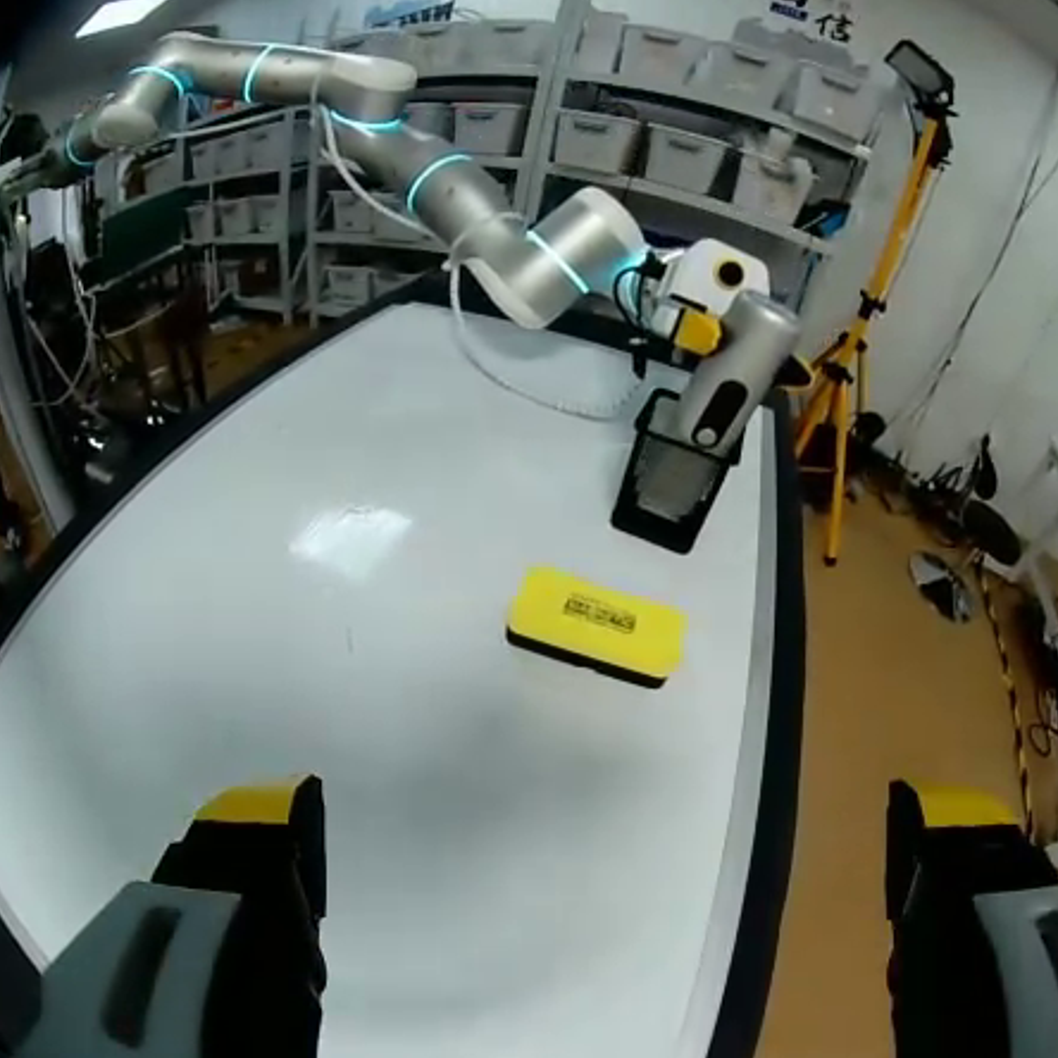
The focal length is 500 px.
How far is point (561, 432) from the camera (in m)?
0.49
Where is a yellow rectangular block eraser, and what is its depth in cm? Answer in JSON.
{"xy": [594, 625], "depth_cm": 31.0}
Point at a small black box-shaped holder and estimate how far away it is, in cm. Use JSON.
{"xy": [670, 492], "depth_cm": 37.5}
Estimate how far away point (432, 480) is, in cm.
40.6
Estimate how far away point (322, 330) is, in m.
0.57
